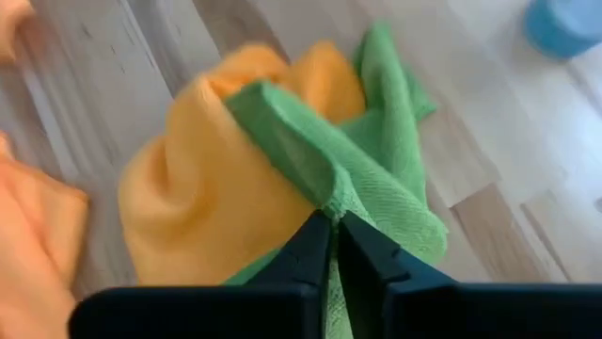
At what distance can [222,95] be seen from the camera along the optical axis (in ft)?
0.570

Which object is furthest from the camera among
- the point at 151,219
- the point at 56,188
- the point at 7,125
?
the point at 7,125

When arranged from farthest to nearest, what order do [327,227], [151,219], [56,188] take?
[56,188]
[151,219]
[327,227]

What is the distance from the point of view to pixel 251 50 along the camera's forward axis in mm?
210

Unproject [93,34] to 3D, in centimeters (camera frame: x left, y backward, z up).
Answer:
(16.0, -22.7, 10.2)

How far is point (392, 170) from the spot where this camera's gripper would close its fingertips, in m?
0.062

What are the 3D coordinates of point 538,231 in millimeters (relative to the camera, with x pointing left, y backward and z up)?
(-156, -204, -41)

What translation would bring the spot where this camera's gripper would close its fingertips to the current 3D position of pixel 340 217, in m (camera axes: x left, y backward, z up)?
(0.000, 0.013, 0.004)

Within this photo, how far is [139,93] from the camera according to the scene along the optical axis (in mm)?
218

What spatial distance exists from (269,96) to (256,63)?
7.3 cm

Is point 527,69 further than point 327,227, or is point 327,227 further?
point 527,69

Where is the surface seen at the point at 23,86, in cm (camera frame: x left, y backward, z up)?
(20.4, -21.7, 6.0)

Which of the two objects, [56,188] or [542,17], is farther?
[542,17]

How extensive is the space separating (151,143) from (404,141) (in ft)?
0.501

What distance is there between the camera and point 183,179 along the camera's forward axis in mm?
164

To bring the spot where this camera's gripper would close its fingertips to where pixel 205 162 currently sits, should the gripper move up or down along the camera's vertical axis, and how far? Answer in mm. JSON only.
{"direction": "up", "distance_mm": 23}

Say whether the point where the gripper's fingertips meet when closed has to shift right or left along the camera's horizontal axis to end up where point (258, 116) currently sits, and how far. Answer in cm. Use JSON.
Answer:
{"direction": "left", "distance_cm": 3.4}

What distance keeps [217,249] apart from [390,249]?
103 millimetres

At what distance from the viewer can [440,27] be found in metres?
0.234

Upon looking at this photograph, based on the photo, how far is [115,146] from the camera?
21.0cm

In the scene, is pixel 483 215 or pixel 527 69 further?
pixel 527 69

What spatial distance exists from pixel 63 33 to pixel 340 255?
0.873ft

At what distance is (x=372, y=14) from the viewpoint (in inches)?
9.26

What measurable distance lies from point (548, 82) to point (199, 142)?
0.251 metres

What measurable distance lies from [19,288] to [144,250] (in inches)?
3.25

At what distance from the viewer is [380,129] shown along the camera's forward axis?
0.569 feet

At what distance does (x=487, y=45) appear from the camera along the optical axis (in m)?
0.232
